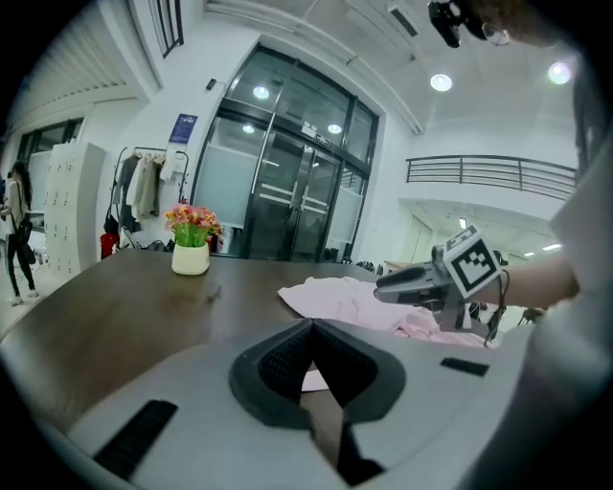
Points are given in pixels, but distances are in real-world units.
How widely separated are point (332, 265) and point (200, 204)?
2296 millimetres

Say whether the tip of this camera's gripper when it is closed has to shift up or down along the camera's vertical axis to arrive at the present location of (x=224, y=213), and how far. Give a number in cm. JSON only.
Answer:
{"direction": "up", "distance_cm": 59.7}

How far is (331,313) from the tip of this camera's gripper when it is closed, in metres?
0.241

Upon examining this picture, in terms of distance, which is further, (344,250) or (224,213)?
(344,250)

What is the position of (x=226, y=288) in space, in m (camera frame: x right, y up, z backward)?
(-0.210, -0.107, -0.334)

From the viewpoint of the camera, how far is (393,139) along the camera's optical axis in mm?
3085

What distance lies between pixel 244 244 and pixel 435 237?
842.5 cm

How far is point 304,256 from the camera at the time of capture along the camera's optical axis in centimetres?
304.4

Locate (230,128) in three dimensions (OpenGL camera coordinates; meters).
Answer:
(-1.280, 1.938, -1.799)

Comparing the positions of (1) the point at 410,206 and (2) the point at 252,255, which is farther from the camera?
(1) the point at 410,206

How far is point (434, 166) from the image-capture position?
114.05 inches

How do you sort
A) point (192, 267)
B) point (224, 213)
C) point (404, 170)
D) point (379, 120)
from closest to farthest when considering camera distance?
point (192, 267) → point (224, 213) → point (379, 120) → point (404, 170)

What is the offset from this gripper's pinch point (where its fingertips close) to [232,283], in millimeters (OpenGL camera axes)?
(-218, -48, -255)

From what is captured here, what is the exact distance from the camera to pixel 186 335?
0.540 feet

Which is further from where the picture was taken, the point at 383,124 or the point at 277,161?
the point at 383,124

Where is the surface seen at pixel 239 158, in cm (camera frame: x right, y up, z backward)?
(-112.7, 145.6, -202.5)

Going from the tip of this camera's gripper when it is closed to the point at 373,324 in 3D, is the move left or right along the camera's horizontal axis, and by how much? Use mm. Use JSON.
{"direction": "right", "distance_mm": 141}

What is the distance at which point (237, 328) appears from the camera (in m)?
0.220

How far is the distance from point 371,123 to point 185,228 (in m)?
4.808

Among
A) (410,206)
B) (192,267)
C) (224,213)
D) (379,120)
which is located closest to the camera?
(192,267)

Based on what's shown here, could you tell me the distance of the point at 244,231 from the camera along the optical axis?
229.2 centimetres

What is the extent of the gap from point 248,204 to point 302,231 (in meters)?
1.141

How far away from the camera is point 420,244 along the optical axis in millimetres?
5515

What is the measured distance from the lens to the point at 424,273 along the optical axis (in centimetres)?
20.1

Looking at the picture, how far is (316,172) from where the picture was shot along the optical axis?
8.798 feet

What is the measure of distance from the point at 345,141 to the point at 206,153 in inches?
110.66

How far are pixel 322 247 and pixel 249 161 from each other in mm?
2197
